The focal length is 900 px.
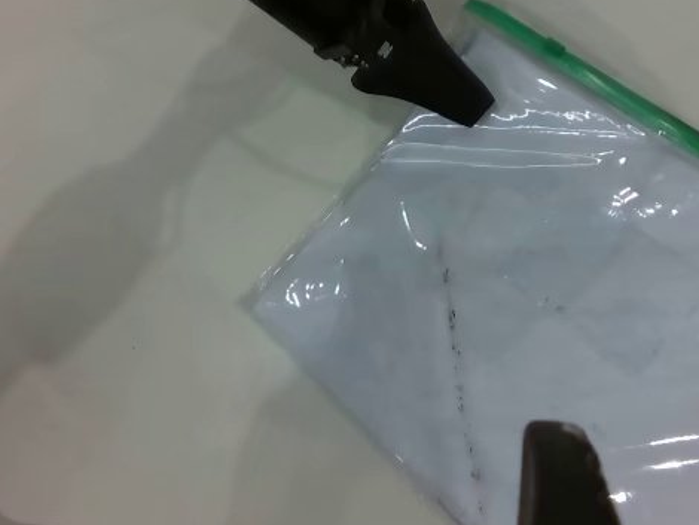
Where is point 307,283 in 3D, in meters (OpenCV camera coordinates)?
(-0.024, 0.012, 0.509)

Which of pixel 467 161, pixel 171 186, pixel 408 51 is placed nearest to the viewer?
pixel 408 51

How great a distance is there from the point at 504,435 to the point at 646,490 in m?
0.067

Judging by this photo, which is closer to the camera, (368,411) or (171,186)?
(368,411)

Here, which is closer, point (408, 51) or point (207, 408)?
point (408, 51)

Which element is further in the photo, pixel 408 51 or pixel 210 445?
pixel 210 445

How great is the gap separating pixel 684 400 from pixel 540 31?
217 millimetres

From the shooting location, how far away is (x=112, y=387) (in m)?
0.541

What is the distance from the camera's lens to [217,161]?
22.33 inches

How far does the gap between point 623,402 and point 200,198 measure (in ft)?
0.928

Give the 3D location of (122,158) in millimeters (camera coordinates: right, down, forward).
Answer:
(-150, -69, 601)

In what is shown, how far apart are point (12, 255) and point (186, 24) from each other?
195 millimetres

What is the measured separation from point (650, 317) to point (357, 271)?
0.156m

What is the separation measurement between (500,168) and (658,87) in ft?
0.293

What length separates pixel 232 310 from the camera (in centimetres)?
52.4

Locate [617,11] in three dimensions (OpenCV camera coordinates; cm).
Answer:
(14.5, -13.6, 48.8)

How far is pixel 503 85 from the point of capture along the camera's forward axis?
49.9cm

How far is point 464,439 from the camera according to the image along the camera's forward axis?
442 mm

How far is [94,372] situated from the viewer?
550 mm

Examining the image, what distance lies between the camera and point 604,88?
1.550 ft

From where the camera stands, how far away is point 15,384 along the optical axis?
57.2cm

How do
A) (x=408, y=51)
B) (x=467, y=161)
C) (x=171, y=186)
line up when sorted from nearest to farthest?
(x=408, y=51)
(x=467, y=161)
(x=171, y=186)

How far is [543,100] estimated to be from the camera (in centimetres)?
48.6
